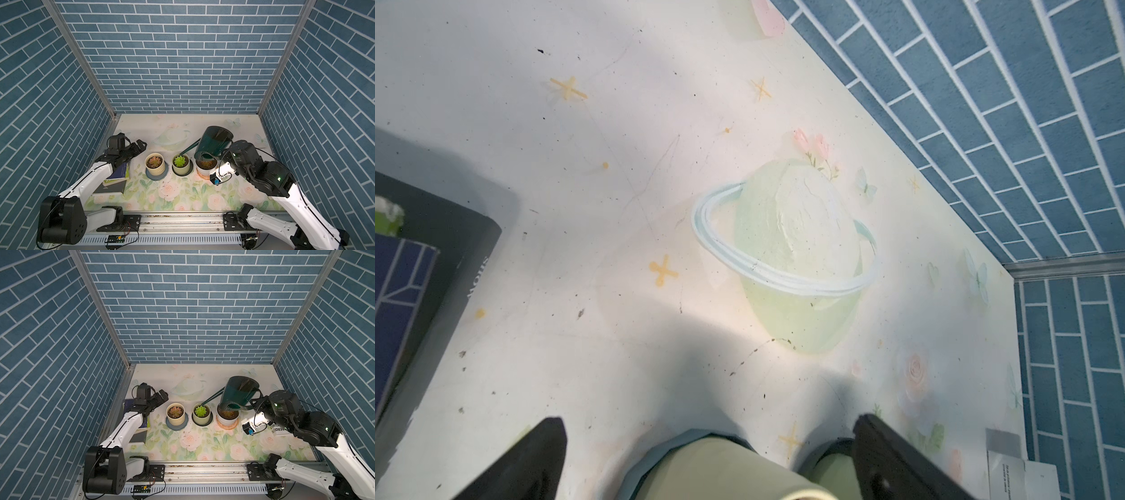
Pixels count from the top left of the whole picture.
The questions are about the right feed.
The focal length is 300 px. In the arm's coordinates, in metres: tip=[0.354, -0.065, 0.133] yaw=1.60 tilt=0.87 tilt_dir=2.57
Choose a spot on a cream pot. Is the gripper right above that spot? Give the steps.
Cream pot: pixel (731, 469)
Spot straight below the gripper: (602, 369)
Error right in the image ≈ 0.054 m
Error up in the image ≈ -0.045 m
Image right, in the arm's axes = (cos(yaw), sin(yaw)) = (cos(1.60), sin(1.60)) = (-0.029, 1.000)
Image up, in the arm's axes = (-sin(yaw), cos(yaw)) = (-1.000, -0.029)
Move = error right × image right + error up × image up = 0.054 × (-0.029, 1.000) + (-0.045) × (-1.000, -0.029) = (0.043, 0.055) m
Goal = tip + move = (0.354, -0.065) + (0.043, 0.055) = (0.397, -0.010) m
Distance to move = √(0.043² + 0.055²) = 0.070 m
Lined up (within 0.02 m)? 0.070 ≥ 0.02, so no
